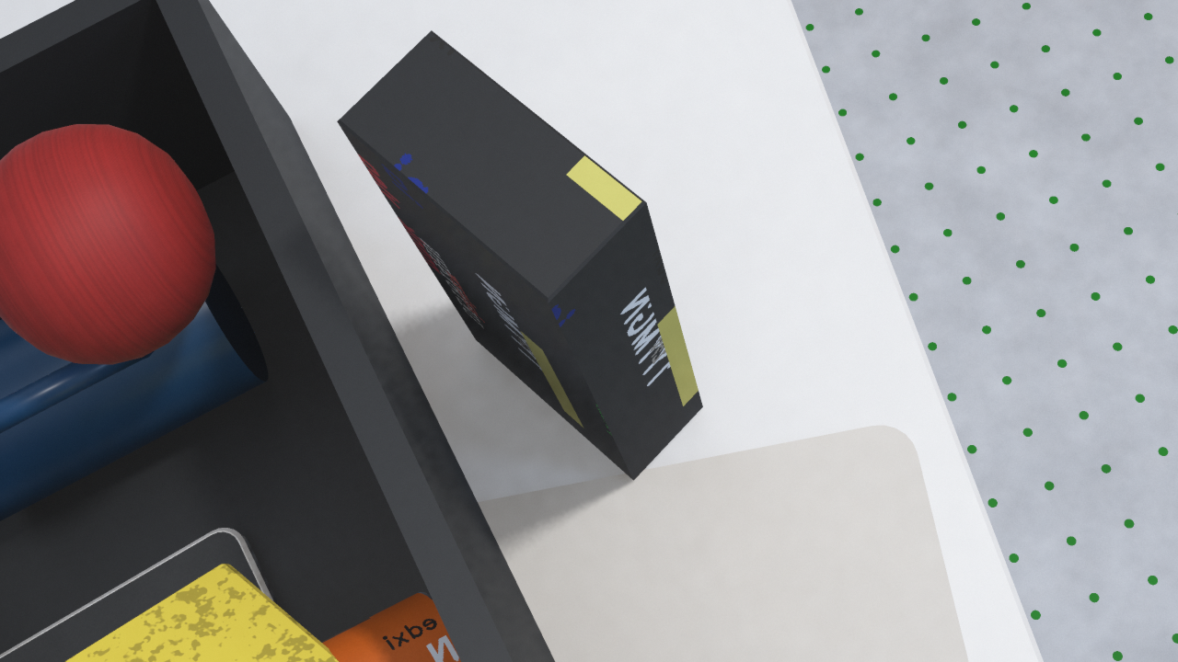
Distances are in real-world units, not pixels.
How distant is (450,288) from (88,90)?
0.151 metres

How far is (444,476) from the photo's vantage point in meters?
0.501

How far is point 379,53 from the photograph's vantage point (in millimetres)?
646

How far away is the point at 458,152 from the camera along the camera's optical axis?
41.9cm

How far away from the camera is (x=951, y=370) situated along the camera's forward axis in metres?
1.279

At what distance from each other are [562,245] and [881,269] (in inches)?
8.22

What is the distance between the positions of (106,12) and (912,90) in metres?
0.969

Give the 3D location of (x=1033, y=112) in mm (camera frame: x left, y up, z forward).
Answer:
(-388, 191, 1350)

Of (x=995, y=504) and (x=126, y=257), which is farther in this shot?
(x=995, y=504)

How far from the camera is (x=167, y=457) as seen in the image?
591 mm

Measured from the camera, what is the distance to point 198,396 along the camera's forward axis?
0.556 m

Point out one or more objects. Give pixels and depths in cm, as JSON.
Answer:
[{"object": "box", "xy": [532, 249], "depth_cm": 40.6}]

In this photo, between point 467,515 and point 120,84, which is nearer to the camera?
point 467,515

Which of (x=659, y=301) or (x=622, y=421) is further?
(x=622, y=421)

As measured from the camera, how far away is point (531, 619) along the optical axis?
53.9cm

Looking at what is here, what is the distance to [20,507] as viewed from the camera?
1.857ft

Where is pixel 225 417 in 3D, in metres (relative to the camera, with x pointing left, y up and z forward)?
(0.139, -0.033, 0.593)

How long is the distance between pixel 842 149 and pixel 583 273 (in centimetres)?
22.4
